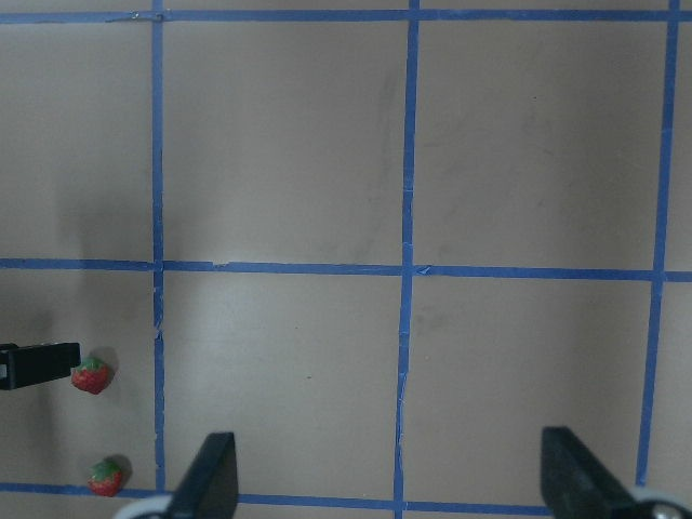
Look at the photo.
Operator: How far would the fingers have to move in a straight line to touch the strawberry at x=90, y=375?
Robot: 409 mm
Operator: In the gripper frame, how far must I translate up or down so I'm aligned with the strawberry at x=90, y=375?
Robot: down by 84 mm
